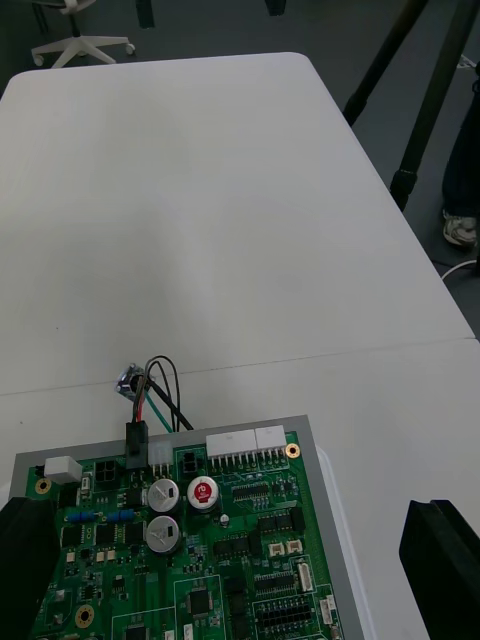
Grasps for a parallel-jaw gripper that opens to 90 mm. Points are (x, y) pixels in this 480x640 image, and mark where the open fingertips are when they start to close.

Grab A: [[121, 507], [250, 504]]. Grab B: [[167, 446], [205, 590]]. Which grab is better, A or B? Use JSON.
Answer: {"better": "A", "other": "slips"}

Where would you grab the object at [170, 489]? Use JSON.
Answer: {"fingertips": [[137, 564], [228, 472]]}

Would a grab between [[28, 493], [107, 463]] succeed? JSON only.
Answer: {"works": true}

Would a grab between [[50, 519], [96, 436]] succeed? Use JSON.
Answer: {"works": true}

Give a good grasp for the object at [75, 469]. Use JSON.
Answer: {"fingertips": [[57, 505], [90, 448]]}

